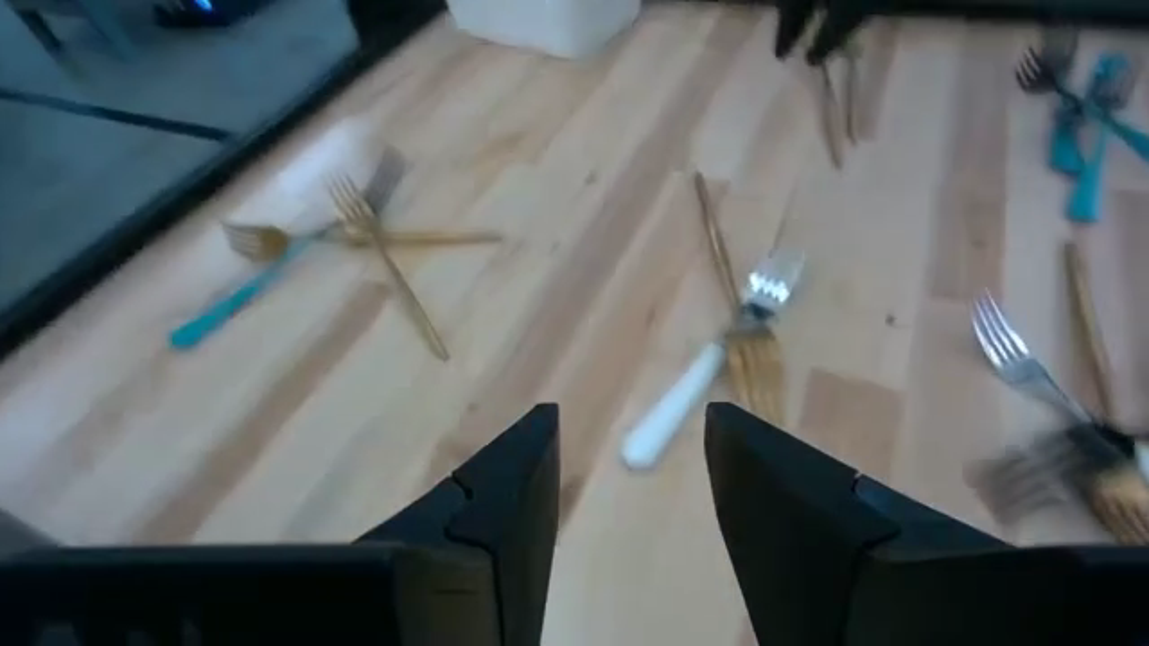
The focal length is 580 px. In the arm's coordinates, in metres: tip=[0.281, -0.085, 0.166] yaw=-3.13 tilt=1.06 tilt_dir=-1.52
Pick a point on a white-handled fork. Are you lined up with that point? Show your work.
White-handled fork: at (701, 366)
Spot straight below the gripper: below the image
Gap right in the image ~ 0.044 m
Gap up in the image ~ 0.144 m
Image right, in the arm's axes = (cos(yaw), sin(yaw)) = (cos(-3.13), sin(-3.13)) = (-1.000, -0.012)
Image up, in the arm's axes = (-sin(yaw), cos(yaw)) = (0.012, -1.000)
Move = gap right * image right + gap up * image up = 0.044 * (-1.000, -0.012) + 0.144 * (0.012, -1.000) = (-0.042, -0.145) m
Goal = tip + move = (0.281, -0.085) + (-0.042, -0.145) = (0.239, -0.230) m
Distance to move = sqrt((-0.042)**2 + (-0.145)**2) = 0.151 m
Lined up (within 0.02 m)? 0.151 >= 0.02, so no
